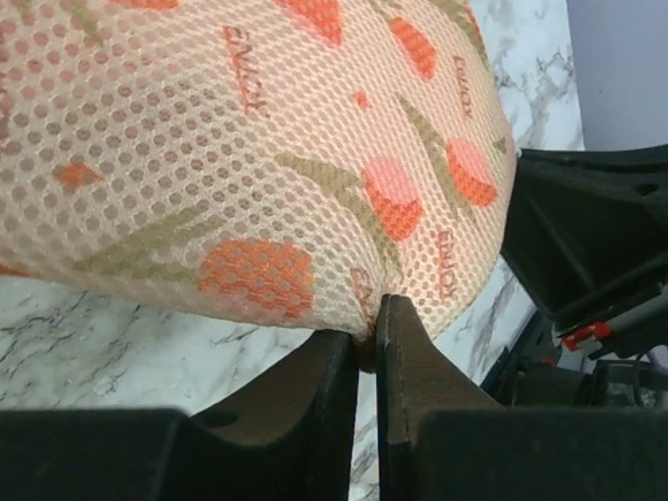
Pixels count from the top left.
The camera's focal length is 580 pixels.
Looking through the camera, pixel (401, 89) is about 17 centimetres away.
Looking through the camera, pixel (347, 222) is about 13 centimetres away.
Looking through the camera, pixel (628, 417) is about 3 centimetres away.
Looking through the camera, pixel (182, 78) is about 11 centimetres away.
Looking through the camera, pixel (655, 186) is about 20 centimetres away.
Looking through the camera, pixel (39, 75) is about 10 centimetres away.
